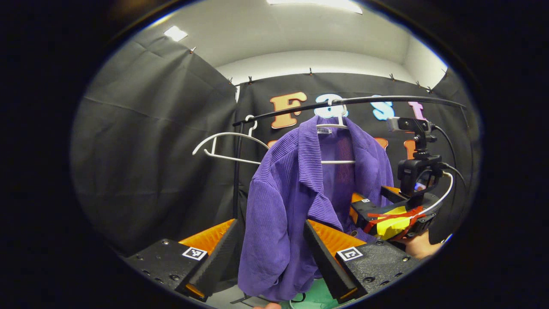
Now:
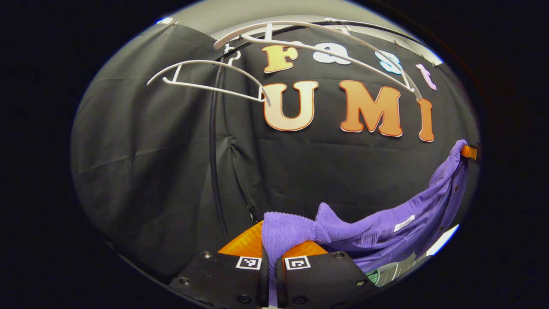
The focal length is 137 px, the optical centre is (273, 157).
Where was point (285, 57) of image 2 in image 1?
[290, 112]
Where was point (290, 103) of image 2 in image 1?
hidden
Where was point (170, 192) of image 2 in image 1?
[185, 225]
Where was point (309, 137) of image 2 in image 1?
hidden
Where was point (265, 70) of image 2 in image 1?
[272, 125]
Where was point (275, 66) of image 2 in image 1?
[281, 122]
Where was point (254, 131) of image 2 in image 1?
hidden
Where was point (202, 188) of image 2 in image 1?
[213, 225]
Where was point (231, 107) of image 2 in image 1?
[242, 156]
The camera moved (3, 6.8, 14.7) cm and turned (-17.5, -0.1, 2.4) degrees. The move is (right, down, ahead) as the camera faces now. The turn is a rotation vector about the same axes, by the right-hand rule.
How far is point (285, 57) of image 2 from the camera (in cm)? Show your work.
Match in image 1: (290, 112)
Lens distortion: too large to triangulate
Depth by eye ≈ 62.5 cm
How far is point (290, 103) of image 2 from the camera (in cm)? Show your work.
Match in image 1: hidden, so can't triangulate
Depth by eye ≈ 67.0 cm
